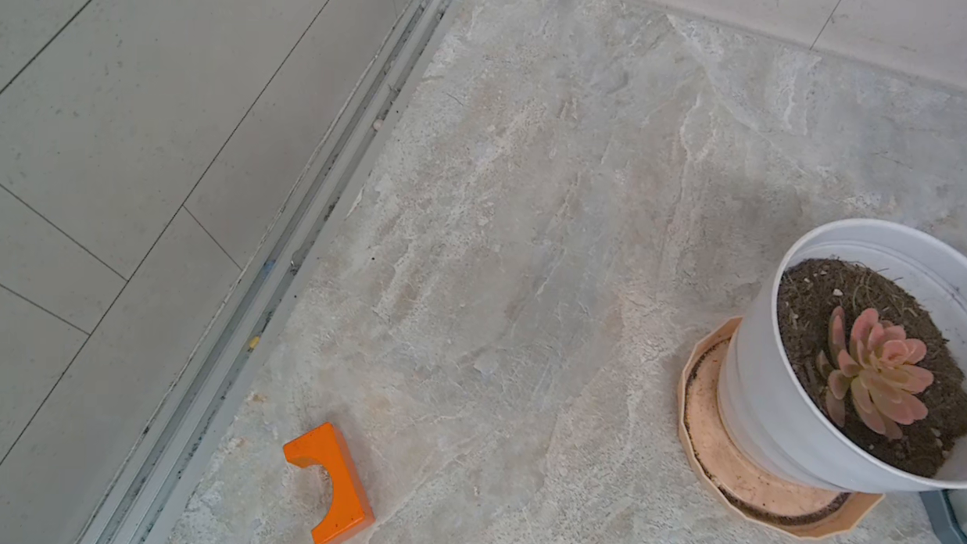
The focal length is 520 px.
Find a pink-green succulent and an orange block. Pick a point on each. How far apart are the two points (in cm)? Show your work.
Pink-green succulent: pixel (875, 358), depth ≈ 26.5 cm
Orange block: pixel (323, 449), depth ≈ 30.7 cm
Offset across the image ≈ 30.0 cm
Depth offset = 30.7 - 26.5 = 4.2 cm
Straight-line distance = √(offset across the image² + depth offset²) = √(30.0² + 4.2²) = 30.3 cm
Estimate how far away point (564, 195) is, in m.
0.426
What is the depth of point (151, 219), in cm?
33.1
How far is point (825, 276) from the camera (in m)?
0.302
